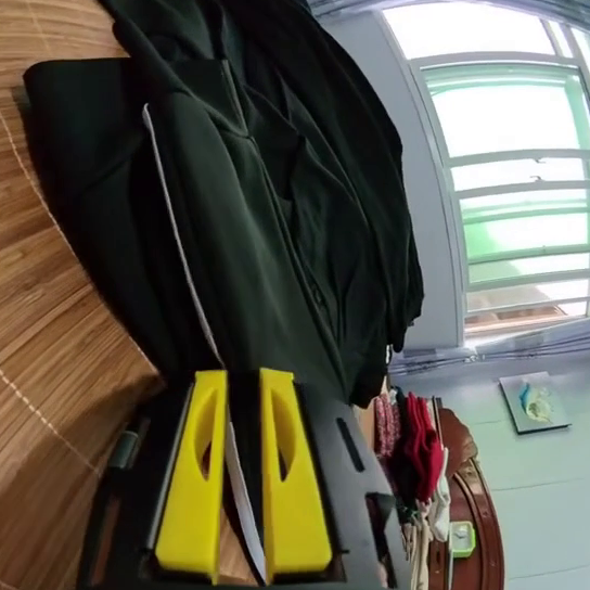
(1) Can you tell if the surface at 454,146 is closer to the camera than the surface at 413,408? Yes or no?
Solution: No
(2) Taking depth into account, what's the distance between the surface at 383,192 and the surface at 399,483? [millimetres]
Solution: About 1023 mm, straight-line.
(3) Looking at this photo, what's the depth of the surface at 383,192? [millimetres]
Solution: Its depth is about 584 mm.
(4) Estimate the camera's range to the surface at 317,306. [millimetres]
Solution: I'd say 376 mm.
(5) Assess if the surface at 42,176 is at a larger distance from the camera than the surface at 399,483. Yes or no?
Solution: No
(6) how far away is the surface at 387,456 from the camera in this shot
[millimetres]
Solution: The surface at 387,456 sits about 1045 mm away.
